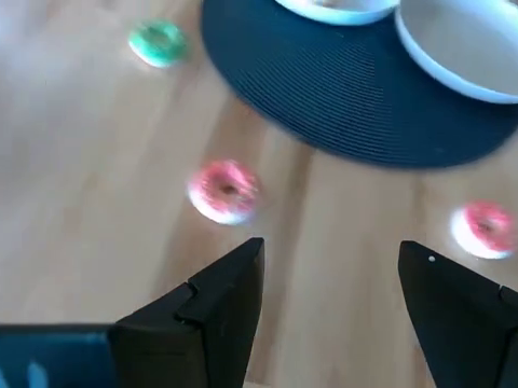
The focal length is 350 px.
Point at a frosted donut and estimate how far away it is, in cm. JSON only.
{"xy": [222, 188], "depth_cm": 25.0}
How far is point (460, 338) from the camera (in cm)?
7.5
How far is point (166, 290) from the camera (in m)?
0.22
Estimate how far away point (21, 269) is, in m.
0.21
